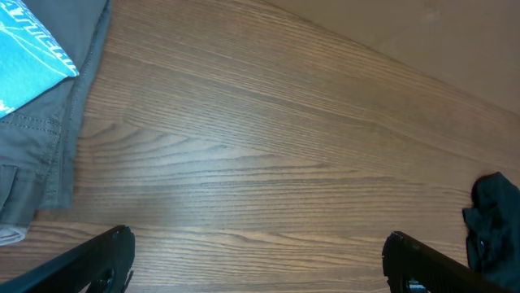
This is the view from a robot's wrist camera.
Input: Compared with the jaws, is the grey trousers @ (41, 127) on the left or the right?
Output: left
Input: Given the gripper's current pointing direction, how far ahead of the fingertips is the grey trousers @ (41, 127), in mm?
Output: 146
